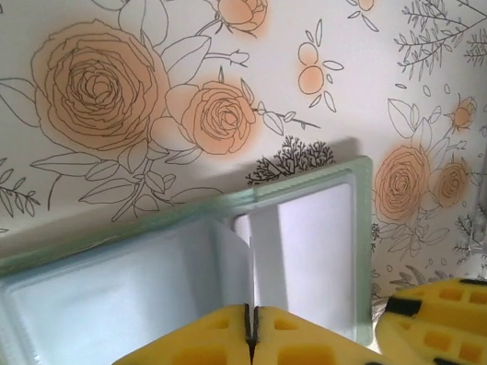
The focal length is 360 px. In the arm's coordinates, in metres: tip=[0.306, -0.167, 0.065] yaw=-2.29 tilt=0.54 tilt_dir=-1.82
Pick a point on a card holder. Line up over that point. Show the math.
Card holder: pixel (310, 239)
Spot straight below the gripper: (189, 261)
Offset right in the image ≈ 0.055 m
Offset up in the image ≈ -0.001 m
Image right, in the arm's axes = (cos(yaw), sin(yaw)) = (cos(-2.29), sin(-2.29)) = (-0.659, -0.752)
Image up, in the arm's axes = (-sin(yaw), cos(yaw)) = (0.752, -0.659)
Move = offset right × image right + offset up × image up = 0.055 × (-0.659, -0.752) + (-0.001) × (0.752, -0.659) = (-0.037, -0.041) m
New position = tip + move = (0.306, -0.167) + (-0.037, -0.041) = (0.269, -0.208) m
Length of the move = √((-0.037)² + (-0.041)²) = 0.055 m
Lined up to begin with (within 0.02 m)? 0.055 ≥ 0.02, so no
